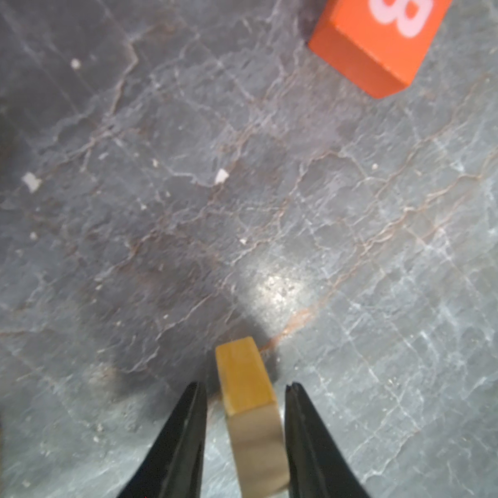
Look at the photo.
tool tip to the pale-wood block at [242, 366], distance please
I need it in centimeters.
1.5 cm
